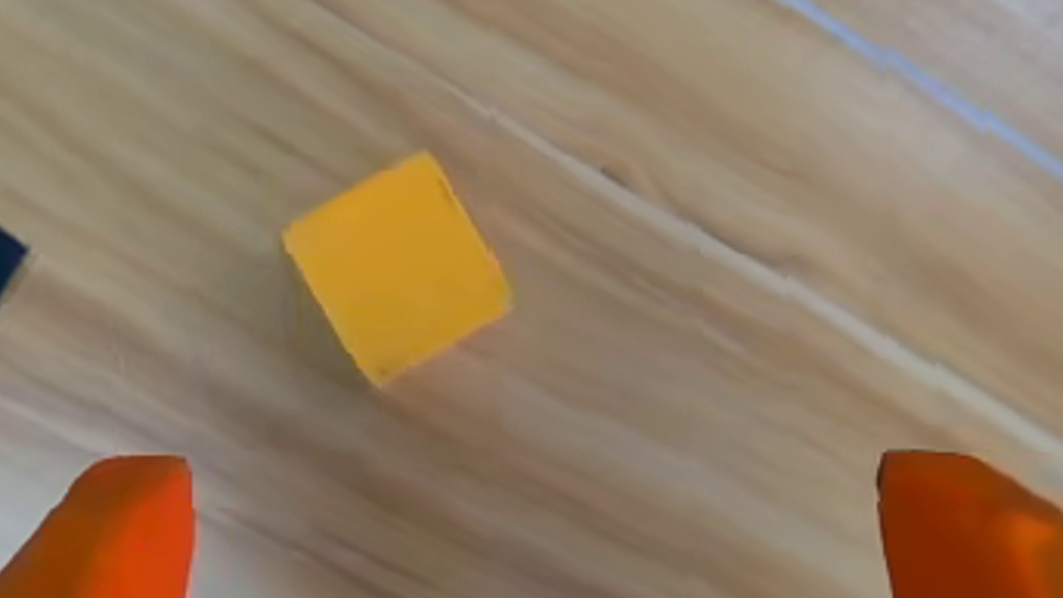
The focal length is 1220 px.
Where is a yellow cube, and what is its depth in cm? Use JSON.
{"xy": [404, 277], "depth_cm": 26.7}
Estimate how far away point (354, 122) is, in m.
0.30
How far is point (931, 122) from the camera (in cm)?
32.9
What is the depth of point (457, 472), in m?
0.31
